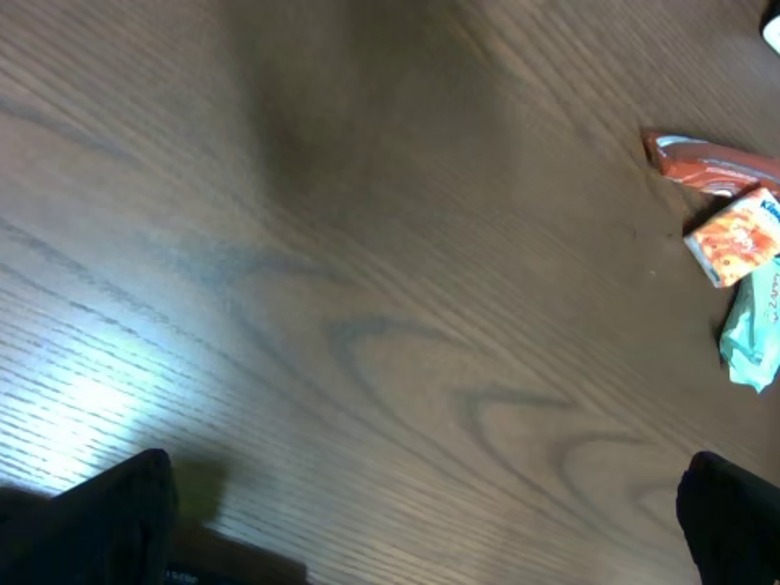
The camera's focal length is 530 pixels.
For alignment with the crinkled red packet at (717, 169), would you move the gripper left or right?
right
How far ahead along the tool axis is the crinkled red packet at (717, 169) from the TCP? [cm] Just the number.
34.7
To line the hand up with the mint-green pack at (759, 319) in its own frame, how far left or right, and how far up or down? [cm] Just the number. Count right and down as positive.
28.2, 14.2
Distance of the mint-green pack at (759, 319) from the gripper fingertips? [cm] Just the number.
44.8
